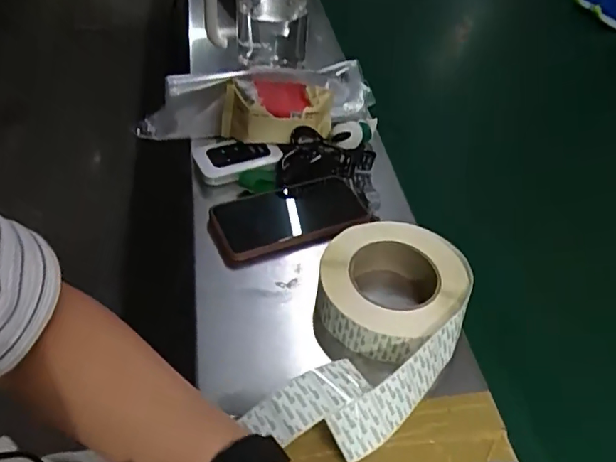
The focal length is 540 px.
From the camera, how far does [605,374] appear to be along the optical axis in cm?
79.9

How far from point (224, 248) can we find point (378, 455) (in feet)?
0.77

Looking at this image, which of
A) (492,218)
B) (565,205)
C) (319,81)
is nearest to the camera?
(319,81)

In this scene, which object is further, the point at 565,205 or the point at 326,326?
the point at 565,205

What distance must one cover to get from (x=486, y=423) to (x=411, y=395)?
7.2 centimetres

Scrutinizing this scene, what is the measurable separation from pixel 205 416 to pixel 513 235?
1.06 meters

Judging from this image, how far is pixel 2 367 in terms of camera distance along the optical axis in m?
0.33

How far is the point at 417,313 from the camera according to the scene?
45.2 cm

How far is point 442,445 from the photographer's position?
0.42 metres

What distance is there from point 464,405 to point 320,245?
199 mm

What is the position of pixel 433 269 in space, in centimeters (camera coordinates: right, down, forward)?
(11.5, 3.5, 49.5)

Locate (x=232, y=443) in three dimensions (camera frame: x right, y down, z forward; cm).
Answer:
(-4.5, 12.7, 32.3)

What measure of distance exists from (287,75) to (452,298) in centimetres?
36.0

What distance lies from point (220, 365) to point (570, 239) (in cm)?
99.8

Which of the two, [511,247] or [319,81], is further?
[511,247]

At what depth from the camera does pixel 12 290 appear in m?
0.31

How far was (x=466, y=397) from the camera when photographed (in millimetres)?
448

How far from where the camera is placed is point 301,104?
0.61 m

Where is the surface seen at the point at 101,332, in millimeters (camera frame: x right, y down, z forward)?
(-142, 70, 370)

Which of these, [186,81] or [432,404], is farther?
[186,81]

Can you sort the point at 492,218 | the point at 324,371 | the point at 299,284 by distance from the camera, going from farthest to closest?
the point at 492,218
the point at 299,284
the point at 324,371

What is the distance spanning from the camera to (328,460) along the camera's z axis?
40.7 centimetres

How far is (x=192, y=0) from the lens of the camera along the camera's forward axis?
91.2 centimetres
